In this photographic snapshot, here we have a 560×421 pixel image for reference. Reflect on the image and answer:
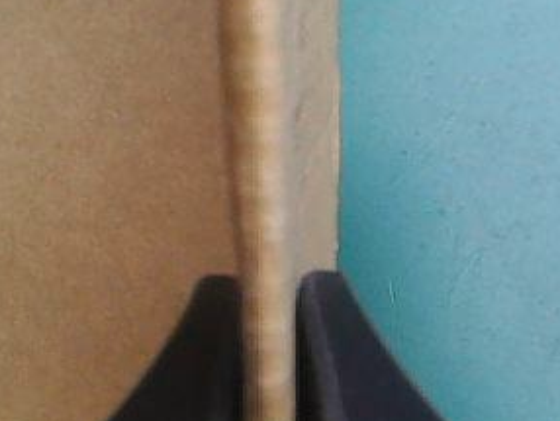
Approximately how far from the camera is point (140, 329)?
186 millimetres

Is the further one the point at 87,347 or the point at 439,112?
the point at 439,112

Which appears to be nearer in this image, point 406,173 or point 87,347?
point 87,347

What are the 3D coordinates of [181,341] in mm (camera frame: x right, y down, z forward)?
(-10, 13, 102)

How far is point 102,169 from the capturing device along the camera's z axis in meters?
0.18

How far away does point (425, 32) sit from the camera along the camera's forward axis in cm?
40.3

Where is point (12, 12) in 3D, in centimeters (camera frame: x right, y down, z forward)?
(-4.8, -3.5, 17.0)

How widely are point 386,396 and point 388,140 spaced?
1.017ft

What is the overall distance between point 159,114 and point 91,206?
23mm

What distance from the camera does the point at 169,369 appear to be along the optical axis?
9.6cm

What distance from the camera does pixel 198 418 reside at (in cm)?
8.8

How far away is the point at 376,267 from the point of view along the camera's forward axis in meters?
0.39

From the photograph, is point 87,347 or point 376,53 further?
point 376,53

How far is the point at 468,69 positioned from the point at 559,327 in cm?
10.7

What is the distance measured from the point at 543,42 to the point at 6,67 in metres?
0.28

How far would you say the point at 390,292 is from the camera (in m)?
0.39

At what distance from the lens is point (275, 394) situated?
0.10 metres

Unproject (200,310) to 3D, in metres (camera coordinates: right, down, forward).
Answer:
(-0.009, 0.011, 0.109)

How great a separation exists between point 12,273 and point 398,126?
0.783 feet

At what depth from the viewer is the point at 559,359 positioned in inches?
14.75

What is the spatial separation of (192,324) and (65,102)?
8.1 cm
